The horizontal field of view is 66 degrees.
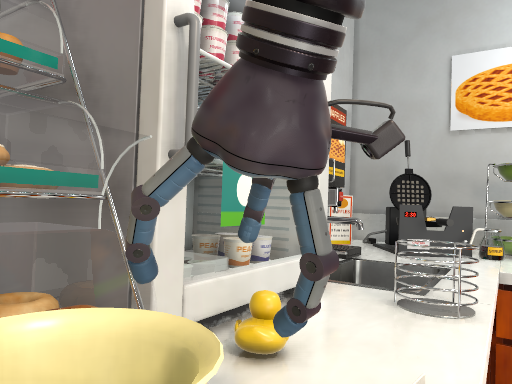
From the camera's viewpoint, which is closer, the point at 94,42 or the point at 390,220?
the point at 94,42

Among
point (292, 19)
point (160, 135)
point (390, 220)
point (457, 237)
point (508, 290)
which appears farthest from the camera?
point (390, 220)

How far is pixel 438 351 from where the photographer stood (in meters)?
0.54

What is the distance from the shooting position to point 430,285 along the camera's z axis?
0.98 m

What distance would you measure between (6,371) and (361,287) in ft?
2.88

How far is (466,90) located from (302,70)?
217.5cm

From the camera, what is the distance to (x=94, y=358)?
171 mm

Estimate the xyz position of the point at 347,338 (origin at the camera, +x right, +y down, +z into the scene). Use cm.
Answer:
(13.4, 21.4, 57.5)

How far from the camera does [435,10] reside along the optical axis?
2156mm

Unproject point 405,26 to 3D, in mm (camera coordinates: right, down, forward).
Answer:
(851, -943, 2239)

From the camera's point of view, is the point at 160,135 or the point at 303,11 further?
the point at 160,135

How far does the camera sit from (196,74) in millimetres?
477

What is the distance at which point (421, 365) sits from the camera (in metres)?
0.48

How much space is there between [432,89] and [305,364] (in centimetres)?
205.0

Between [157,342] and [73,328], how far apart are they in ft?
0.12

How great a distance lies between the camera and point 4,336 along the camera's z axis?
0.505 feet

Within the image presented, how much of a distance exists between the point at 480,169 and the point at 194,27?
1.96 meters

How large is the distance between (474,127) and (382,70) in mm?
607

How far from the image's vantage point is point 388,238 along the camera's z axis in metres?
1.92

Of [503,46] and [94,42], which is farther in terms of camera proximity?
[503,46]

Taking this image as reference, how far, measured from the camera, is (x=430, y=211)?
2125 millimetres

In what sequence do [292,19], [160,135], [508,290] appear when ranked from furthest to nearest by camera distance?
[508,290] → [160,135] → [292,19]

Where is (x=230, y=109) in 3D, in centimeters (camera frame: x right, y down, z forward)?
(-1.4, -4.6, 21.7)
